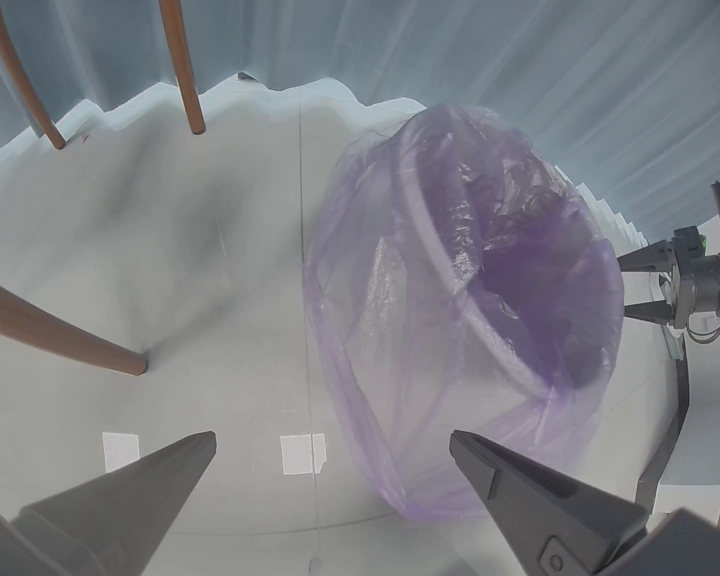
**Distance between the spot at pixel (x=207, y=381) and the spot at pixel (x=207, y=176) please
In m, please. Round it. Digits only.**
0.32

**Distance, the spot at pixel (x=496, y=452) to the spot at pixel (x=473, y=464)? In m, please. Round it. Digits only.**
0.01

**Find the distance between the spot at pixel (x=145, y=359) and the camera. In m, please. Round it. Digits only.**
0.24

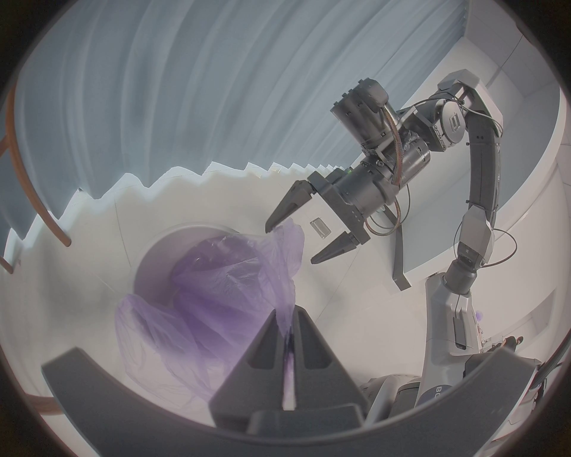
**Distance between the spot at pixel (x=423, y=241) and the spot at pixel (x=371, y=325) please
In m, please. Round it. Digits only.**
0.93

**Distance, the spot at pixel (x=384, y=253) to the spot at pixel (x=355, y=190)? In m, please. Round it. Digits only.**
1.25

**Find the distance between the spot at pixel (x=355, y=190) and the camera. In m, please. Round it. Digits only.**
0.19

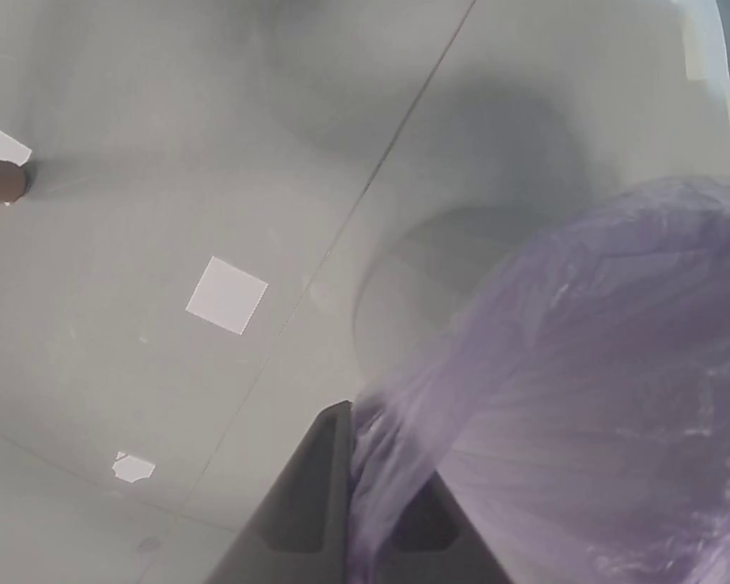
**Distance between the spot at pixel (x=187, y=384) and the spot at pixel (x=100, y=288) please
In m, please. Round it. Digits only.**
0.10

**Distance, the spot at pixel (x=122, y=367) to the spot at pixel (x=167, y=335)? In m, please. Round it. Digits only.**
0.05

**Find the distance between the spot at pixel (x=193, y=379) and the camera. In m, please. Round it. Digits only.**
0.26

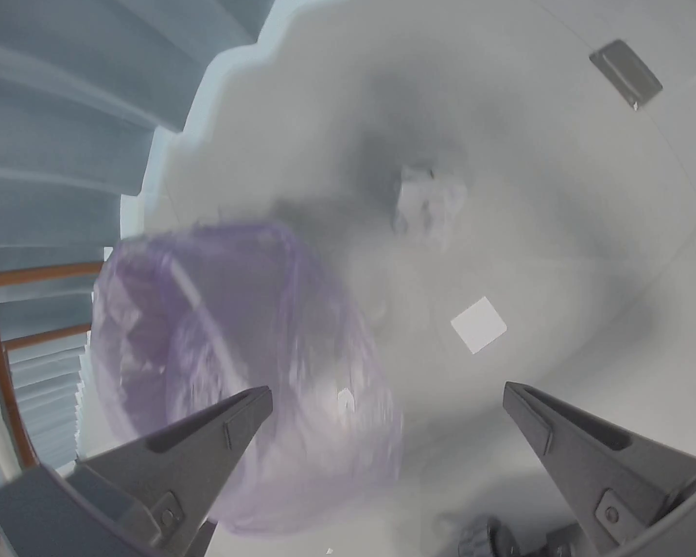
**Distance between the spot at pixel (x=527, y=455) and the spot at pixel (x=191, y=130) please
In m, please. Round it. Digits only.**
0.86

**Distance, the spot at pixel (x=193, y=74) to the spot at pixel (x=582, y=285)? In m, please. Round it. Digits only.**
0.76

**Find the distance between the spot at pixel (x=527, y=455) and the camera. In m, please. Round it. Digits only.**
0.28

